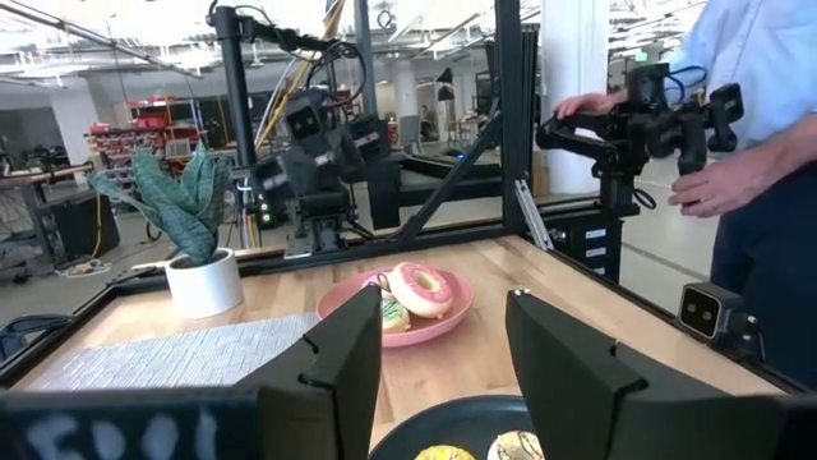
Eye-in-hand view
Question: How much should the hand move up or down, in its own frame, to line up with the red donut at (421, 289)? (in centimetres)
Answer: Down 17.7 centimetres

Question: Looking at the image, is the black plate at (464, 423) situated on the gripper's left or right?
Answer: Right

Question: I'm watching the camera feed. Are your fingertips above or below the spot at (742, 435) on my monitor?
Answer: Above

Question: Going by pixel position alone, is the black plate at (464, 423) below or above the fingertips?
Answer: Below

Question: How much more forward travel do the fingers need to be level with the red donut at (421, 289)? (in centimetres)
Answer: 35.0 centimetres

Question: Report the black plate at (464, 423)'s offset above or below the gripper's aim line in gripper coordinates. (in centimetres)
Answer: Down 19.7 centimetres

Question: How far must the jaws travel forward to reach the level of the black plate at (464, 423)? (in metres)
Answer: 0.159 metres

